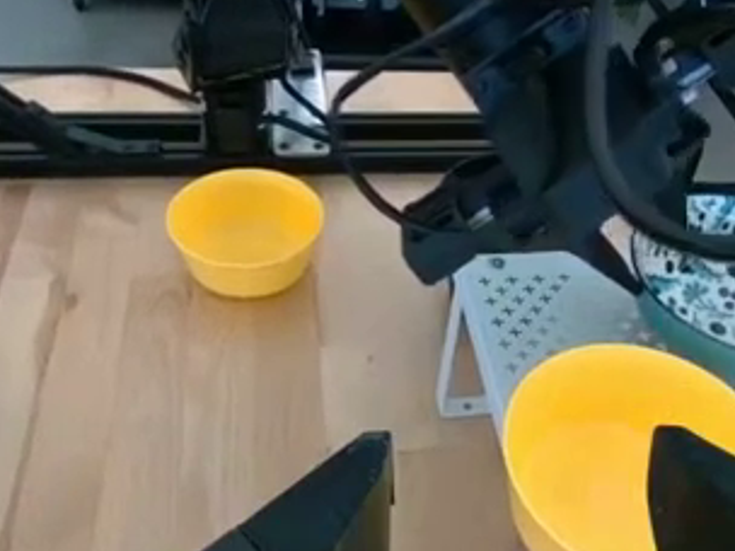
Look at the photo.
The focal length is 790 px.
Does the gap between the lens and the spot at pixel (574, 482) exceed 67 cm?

no

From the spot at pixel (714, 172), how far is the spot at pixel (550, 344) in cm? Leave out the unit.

210.3

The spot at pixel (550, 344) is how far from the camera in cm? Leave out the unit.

41.2

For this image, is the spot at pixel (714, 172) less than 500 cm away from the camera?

yes

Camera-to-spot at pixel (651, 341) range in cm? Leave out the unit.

41.5

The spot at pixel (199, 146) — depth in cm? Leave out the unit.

74.3

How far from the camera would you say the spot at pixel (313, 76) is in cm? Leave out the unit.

82.5

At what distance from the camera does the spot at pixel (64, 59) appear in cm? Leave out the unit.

250.1

